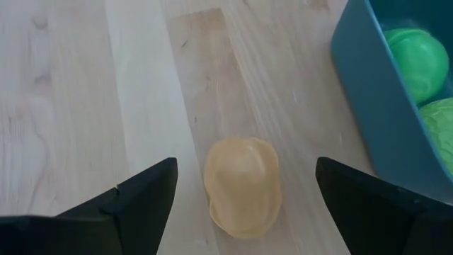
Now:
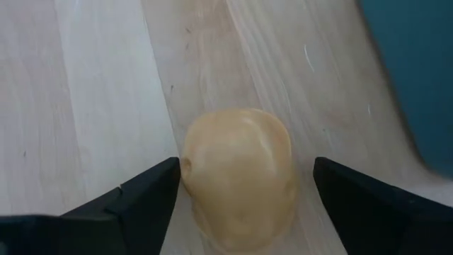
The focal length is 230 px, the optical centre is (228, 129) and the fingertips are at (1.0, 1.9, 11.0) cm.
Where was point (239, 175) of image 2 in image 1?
[243, 183]
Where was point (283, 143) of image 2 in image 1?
[273, 162]
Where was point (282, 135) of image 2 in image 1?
[272, 158]
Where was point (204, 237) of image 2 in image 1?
[215, 224]
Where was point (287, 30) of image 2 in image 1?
[281, 78]
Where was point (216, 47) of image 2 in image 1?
[228, 89]
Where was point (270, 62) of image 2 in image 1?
[267, 102]
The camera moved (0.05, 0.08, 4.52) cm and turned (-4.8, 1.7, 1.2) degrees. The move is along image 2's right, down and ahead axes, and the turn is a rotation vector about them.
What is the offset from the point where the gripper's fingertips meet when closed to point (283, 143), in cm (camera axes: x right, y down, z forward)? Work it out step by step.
In image 1: (273, 162)
Lens distortion: small
Corrected for the turn = (273, 162) rotated by (4.8, -1.7, -1.2) degrees = (266, 142)
Parallax in x = 266 - 283 = -17 px
Pixels from centre = 266 - 228 = 38 px
Depth = (focal length * move right - pixels from centre * move ahead) / parallax = (230 * 0.05 - 38 * 4.52) / (-17) = (11.5 - 171.76) / (-17) = -160.26 / (-17) = 9.4 cm
Right of the camera = (x - centre x) * depth / focal length = (283 - 228) * 9.4 / 230 = 2.2 cm
Down from the camera = (y - centre y) * depth / focal length = (143 - 129) * 9.4 / 230 = 0.6 cm
From the fingertips = (right, down, depth) - fingertips = (2.2, 0.6, 9.4) - (1.0, 1.9, 11.0) = (1.2, -1.3, -1.6) cm
Between the fingers? maybe
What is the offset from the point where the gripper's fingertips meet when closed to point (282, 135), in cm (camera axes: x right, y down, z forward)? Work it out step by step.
In image 1: (272, 158)
Lens distortion: small
Corrected for the turn = (272, 158) rotated by (4.8, -1.7, -1.2) degrees = (265, 138)
Parallax in x = 265 - 282 = -17 px
Pixels from centre = 265 - 228 = 37 px
Depth = (focal length * move right - pixels from centre * move ahead) / parallax = (230 * 0.05 - 37 * 4.52) / (-17) = (11.5 - 167.24) / (-17) = -155.74 / (-17) = 9.2 cm
Right of the camera = (x - centre x) * depth / focal length = (282 - 228) * 9.2 / 230 = 2.2 cm
Down from the camera = (y - centre y) * depth / focal length = (135 - 129) * 9.2 / 230 = 0.2 cm
From the fingertips = (right, down, depth) - fingertips = (2.2, 0.2, 9.2) - (1.0, 1.9, 11.0) = (1.2, -1.7, -1.8) cm
Between the fingers? no
